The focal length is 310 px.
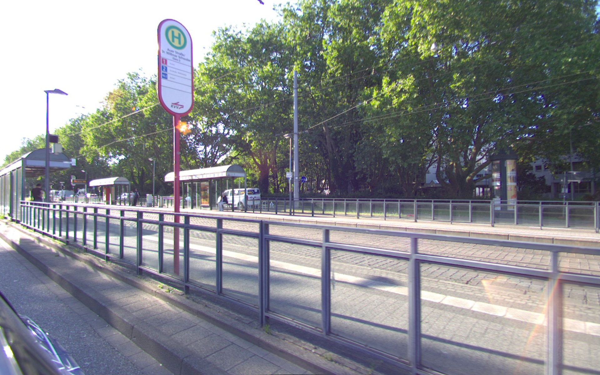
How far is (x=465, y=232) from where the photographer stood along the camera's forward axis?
9.65m

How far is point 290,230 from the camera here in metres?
13.2

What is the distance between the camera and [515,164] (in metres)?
21.5

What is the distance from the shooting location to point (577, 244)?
7.92 m

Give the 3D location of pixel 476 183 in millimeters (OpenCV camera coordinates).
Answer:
(16888, -265, 29062)

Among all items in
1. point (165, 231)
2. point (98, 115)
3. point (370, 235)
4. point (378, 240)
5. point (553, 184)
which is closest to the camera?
point (378, 240)

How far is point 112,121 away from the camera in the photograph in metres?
46.5

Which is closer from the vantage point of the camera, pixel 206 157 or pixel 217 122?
pixel 217 122

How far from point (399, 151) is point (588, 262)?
54.5ft

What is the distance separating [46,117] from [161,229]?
5.88 metres

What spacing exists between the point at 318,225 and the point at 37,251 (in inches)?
368

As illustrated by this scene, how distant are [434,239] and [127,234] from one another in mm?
9548

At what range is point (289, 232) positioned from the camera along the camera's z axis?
12.6 m

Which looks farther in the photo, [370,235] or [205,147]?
[205,147]

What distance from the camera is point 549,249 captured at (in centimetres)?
822

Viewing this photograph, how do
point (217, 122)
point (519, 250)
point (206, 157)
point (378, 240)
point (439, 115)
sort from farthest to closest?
point (206, 157), point (217, 122), point (439, 115), point (378, 240), point (519, 250)

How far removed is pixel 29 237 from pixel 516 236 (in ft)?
48.1

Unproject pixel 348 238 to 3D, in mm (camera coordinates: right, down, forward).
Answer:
(1794, 1729, 10590)

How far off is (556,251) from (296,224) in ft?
30.1

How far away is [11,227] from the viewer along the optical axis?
12366 mm

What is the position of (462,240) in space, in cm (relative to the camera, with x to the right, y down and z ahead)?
(522, 164, 970)

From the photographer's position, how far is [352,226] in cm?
1230

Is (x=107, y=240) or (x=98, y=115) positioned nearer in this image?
(x=107, y=240)
